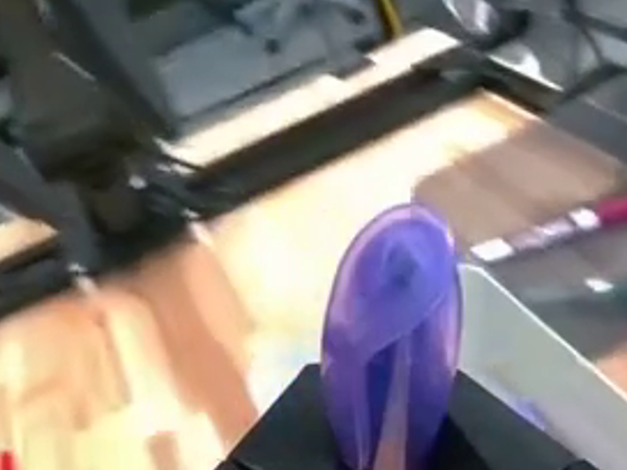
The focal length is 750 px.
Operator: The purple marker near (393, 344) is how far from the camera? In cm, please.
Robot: approximately 7.9 centimetres
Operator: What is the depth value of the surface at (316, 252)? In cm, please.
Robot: approximately 59.2 centimetres
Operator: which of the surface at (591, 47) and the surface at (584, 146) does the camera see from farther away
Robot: the surface at (591, 47)
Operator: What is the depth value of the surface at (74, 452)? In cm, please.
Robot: approximately 49.0 centimetres
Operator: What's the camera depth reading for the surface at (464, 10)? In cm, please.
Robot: approximately 201.8 centimetres
